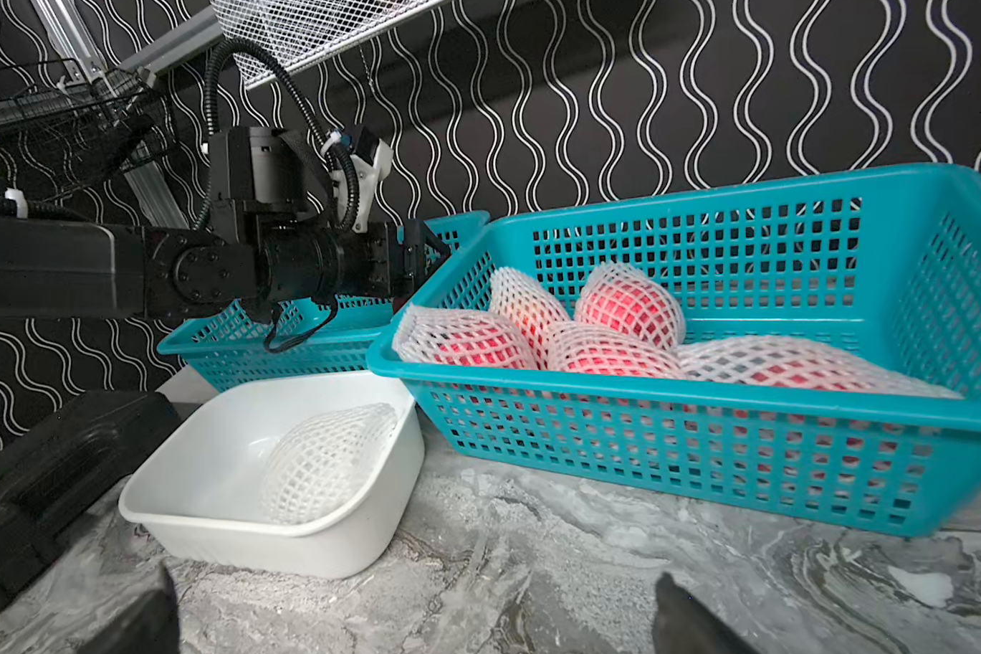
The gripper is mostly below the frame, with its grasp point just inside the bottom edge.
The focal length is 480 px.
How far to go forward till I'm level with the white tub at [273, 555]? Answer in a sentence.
In the pointing direction, the distance still to close between the jaws and the white tub at [273, 555] is 17.2 centimetres.
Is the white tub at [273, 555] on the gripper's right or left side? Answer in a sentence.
To center on the white tub at [273, 555], the arm must translate left.
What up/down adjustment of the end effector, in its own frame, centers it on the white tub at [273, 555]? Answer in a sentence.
The gripper's vertical error to the white tub at [273, 555], expressed in its own frame, is 18.1 centimetres down.
